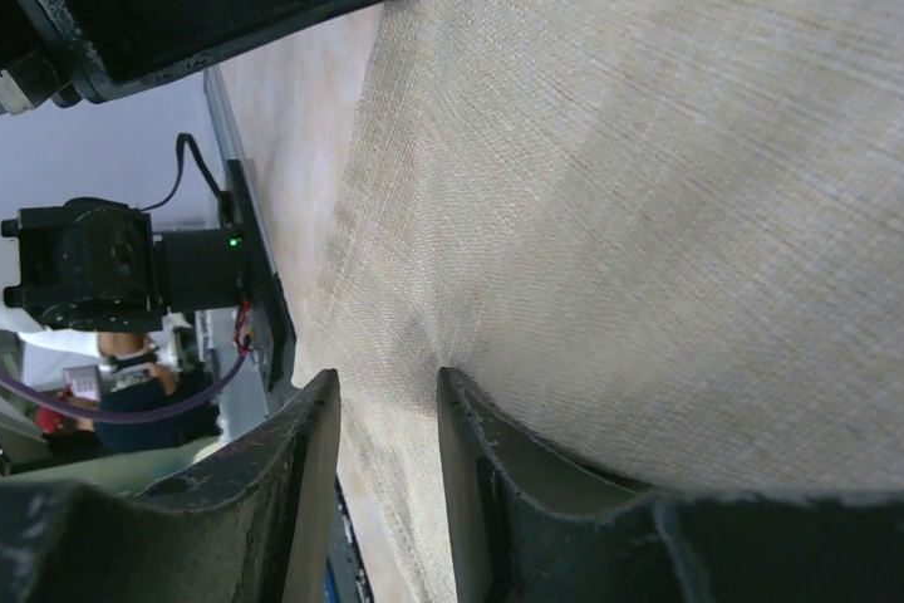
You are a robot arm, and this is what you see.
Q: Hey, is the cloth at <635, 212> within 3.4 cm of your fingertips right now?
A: no
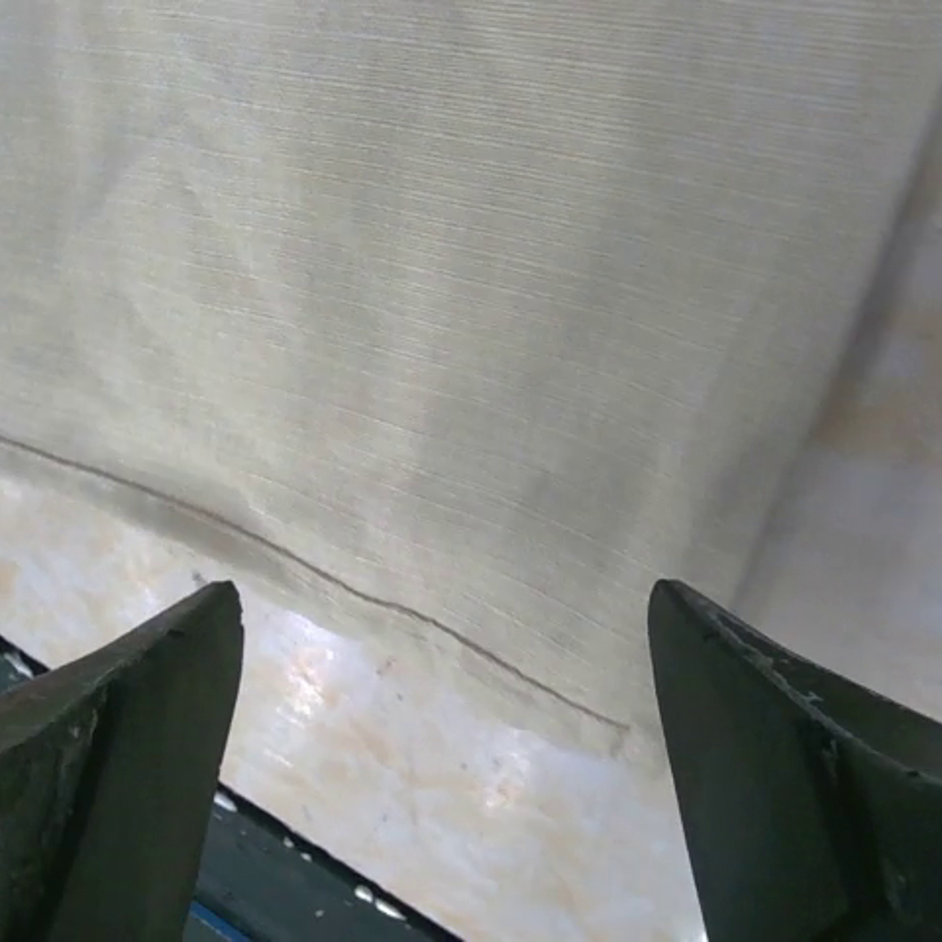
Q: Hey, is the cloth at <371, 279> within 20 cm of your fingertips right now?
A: yes
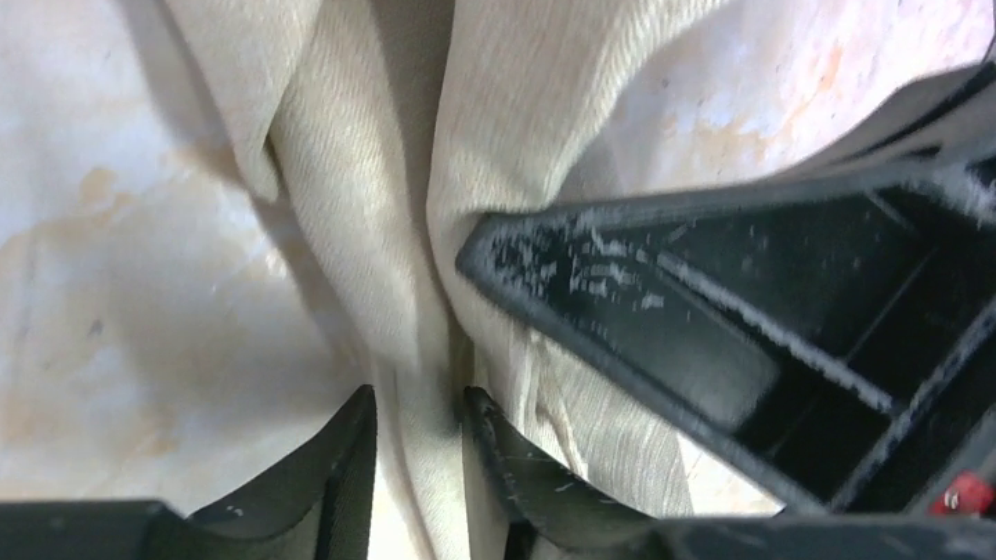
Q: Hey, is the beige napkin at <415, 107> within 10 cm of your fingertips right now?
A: yes
